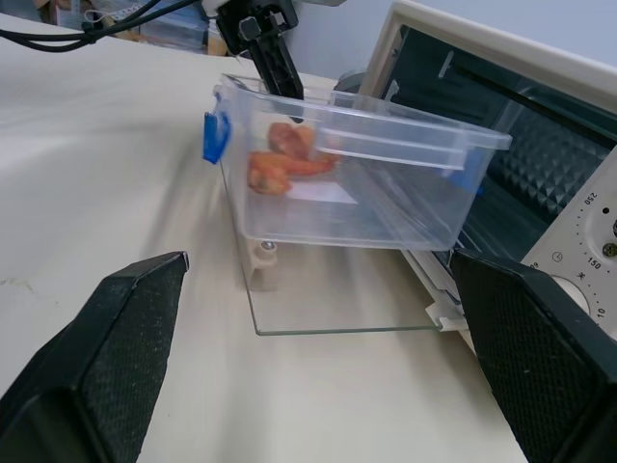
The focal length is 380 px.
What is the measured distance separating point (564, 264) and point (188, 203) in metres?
0.271

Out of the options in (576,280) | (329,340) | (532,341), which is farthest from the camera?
(329,340)

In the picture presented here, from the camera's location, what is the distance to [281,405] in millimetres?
194

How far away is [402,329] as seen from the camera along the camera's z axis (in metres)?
0.264

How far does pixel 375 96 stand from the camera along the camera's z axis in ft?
1.314

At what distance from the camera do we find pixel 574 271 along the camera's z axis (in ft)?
0.640

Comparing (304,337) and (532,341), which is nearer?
(532,341)

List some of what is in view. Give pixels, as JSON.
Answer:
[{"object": "lowered glass door", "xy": [333, 305]}]

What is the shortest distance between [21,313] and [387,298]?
23.1cm

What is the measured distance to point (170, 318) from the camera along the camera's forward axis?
0.290 ft

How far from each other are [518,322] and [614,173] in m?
0.159

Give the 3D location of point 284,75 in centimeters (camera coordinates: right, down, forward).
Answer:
(-1.6, -13.1, 31.9)

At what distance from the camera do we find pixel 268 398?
0.195 meters

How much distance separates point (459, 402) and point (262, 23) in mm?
295

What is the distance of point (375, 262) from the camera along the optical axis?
322 millimetres

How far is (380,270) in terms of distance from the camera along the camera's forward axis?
31.6 cm

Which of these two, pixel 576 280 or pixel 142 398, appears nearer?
pixel 142 398

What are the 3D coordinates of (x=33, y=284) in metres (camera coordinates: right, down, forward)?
(-0.156, 0.031, 0.217)
